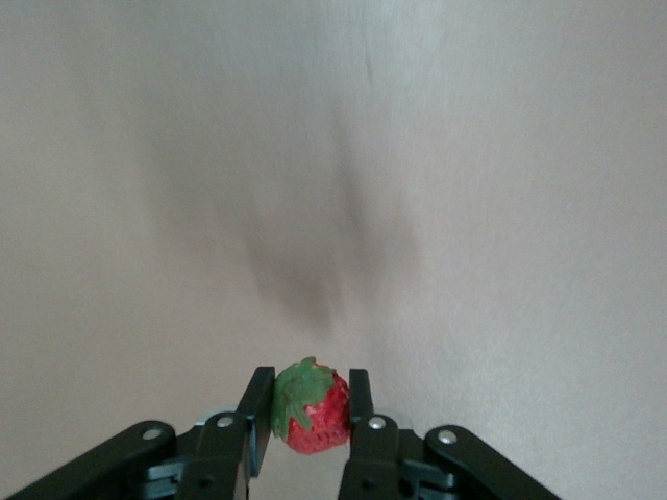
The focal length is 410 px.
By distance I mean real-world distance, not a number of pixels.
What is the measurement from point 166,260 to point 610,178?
0.764 feet

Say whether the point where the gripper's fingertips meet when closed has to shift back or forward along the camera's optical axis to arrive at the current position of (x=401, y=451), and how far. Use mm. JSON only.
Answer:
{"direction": "back", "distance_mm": 54}

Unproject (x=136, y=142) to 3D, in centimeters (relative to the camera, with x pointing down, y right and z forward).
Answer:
(-6.2, -11.0, 22.0)

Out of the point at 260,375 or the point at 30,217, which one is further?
the point at 30,217

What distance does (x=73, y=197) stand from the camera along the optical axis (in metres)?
0.228

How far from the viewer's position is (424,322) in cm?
21.1

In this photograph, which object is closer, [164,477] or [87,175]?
[164,477]

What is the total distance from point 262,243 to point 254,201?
0.074 ft

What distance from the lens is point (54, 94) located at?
0.732 ft

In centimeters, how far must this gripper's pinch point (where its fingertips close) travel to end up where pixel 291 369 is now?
2.3

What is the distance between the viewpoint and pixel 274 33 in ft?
0.673

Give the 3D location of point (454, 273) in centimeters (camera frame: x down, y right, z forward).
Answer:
(1.0, 6.0, 20.7)

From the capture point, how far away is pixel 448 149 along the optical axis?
20.1 centimetres

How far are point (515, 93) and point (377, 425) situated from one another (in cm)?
16.7

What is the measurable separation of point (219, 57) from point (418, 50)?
0.336ft

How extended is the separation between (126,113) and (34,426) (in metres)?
0.198

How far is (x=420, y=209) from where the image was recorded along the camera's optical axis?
0.674ft

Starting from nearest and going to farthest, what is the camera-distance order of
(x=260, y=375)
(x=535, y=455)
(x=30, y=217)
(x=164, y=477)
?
(x=164, y=477), (x=260, y=375), (x=535, y=455), (x=30, y=217)

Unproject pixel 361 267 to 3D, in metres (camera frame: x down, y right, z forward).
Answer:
(0.007, 0.013, 0.212)

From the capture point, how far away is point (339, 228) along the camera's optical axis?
21.2 centimetres

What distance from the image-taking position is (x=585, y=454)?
0.682ft

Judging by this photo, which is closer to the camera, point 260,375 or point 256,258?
point 260,375

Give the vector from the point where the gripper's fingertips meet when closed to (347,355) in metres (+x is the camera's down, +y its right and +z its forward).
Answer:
(-0.008, 0.016, 0.054)

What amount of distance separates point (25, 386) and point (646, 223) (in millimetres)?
356

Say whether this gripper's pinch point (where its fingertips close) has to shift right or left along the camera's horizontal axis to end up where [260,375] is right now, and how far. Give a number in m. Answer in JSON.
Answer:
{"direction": "left", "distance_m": 0.019}

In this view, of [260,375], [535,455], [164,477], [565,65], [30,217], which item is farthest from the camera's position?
[30,217]

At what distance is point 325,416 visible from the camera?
0.437ft
